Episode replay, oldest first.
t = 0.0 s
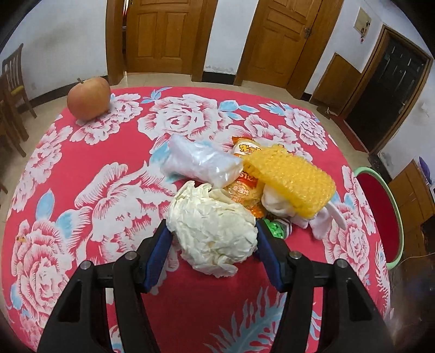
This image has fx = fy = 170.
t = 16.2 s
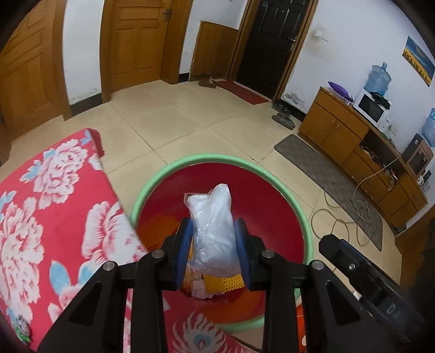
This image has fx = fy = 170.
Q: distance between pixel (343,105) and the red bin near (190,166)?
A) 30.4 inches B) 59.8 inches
B
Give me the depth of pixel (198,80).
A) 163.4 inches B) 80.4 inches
B
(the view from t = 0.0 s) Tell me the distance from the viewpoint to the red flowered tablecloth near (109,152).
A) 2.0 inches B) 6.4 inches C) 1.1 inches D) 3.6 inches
B
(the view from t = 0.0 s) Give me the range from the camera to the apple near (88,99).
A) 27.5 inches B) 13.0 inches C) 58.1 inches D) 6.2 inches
D
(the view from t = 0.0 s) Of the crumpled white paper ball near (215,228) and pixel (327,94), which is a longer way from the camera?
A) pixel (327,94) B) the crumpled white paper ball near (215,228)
A
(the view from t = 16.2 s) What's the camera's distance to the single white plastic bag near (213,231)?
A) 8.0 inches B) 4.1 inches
B
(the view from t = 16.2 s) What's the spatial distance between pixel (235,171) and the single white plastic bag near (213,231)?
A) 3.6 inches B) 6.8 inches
B
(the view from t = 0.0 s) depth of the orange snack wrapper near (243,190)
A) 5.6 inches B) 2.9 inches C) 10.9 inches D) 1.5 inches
A
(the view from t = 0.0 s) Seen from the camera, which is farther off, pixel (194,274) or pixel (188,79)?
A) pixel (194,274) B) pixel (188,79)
B
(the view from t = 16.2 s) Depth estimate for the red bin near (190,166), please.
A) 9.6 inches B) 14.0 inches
A
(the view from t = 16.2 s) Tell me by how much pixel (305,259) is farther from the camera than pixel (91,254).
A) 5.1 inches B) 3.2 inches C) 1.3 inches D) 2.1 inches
D
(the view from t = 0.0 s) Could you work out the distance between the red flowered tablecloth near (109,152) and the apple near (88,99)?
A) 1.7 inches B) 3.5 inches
B
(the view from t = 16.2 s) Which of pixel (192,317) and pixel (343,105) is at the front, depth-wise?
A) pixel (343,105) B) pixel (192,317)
B
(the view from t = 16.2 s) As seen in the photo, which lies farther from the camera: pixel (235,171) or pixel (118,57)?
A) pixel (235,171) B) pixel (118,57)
B
